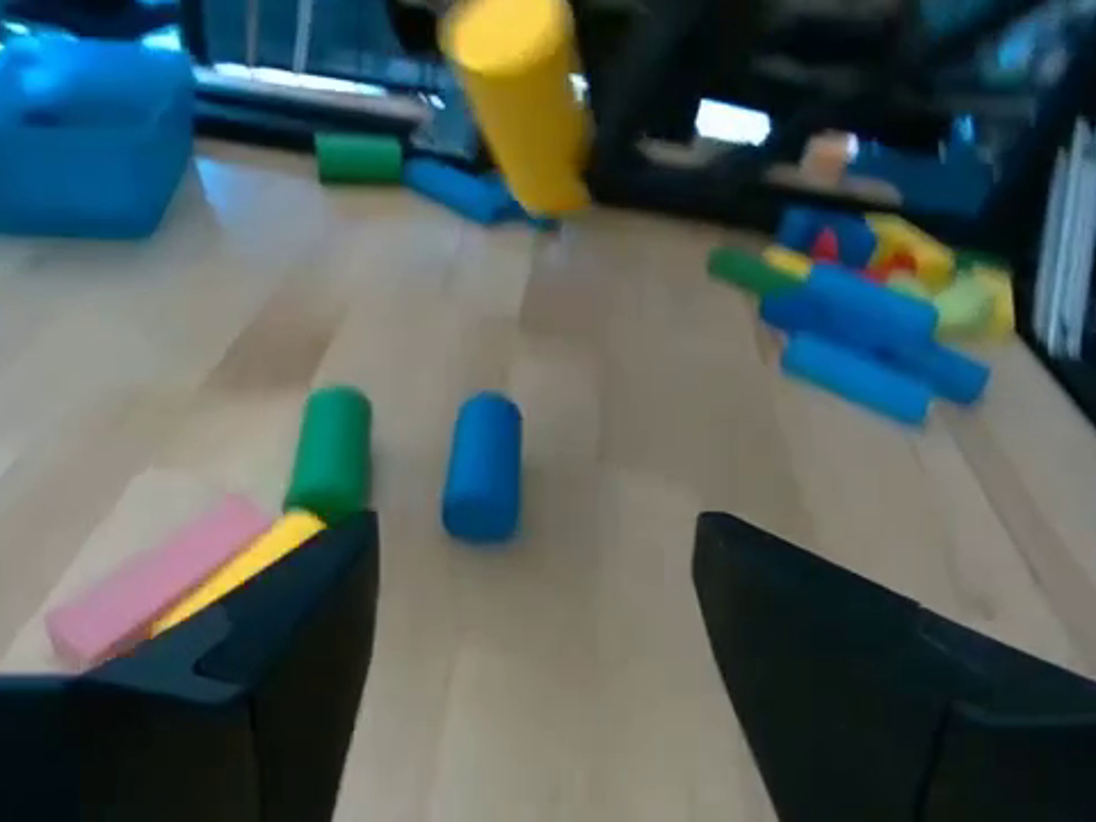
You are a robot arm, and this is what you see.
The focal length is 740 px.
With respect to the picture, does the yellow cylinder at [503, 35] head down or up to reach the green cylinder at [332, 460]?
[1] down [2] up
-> [1] down
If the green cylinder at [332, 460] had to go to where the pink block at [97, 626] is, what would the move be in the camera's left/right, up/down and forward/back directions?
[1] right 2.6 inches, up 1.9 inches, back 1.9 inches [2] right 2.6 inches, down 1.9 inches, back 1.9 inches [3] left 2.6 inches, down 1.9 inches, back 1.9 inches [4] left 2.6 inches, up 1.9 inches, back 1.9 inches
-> [3] left 2.6 inches, down 1.9 inches, back 1.9 inches
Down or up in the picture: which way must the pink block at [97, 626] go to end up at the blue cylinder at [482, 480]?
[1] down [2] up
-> [2] up
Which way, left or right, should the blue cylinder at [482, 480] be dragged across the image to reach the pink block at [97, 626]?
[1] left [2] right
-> [1] left
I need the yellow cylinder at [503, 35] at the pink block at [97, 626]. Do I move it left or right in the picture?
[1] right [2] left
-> [2] left
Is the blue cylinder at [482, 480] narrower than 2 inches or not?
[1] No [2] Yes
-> [2] Yes
